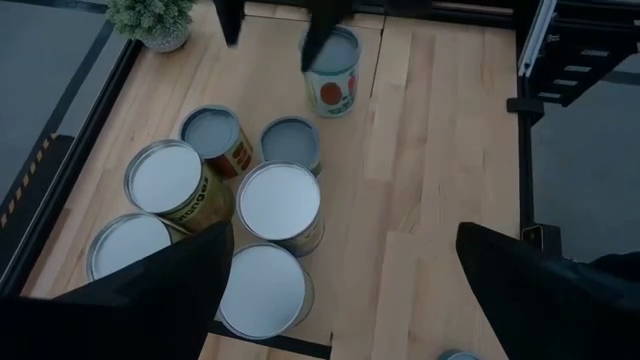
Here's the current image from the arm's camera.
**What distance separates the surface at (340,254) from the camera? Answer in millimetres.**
341 millimetres

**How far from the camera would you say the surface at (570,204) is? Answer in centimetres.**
129.6 centimetres

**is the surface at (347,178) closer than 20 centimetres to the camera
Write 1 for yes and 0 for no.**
0

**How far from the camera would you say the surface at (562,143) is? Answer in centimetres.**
138.9 centimetres

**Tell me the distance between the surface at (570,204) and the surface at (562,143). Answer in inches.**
10.9 inches

